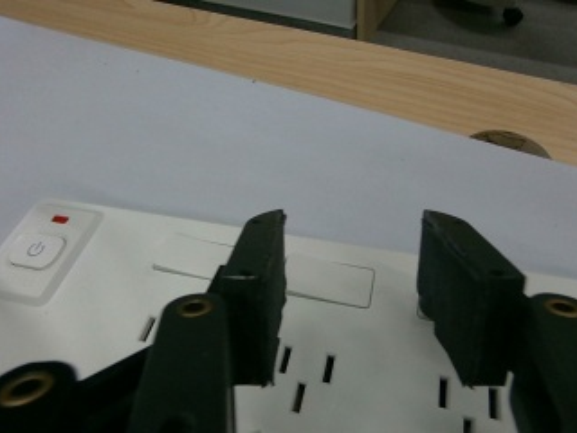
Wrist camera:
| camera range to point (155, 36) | 13 in. |
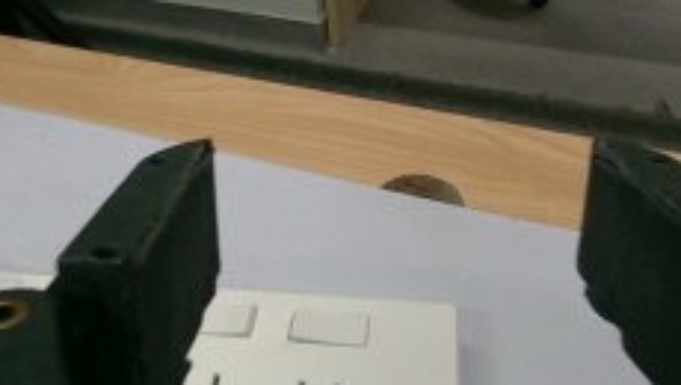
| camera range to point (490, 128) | 16 in. |
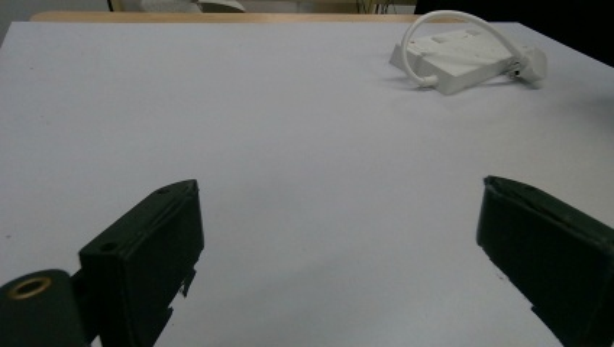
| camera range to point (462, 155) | 11 in. |
